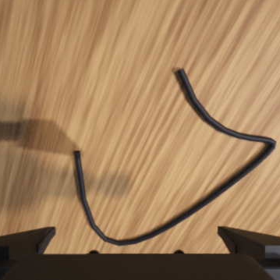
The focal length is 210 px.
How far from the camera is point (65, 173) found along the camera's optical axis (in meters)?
0.235

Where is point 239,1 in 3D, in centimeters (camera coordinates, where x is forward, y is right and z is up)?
(17.8, 8.3, 11.5)

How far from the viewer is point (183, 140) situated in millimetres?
216

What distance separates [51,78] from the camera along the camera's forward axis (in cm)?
20.4

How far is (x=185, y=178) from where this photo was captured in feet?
0.751

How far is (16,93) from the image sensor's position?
21.0 cm

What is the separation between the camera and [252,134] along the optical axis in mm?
211

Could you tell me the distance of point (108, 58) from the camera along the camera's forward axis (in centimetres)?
19.6

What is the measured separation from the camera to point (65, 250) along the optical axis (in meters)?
0.270

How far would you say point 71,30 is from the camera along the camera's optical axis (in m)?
0.191

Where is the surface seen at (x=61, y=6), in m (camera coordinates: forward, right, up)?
(0.185, -0.069, 0.118)
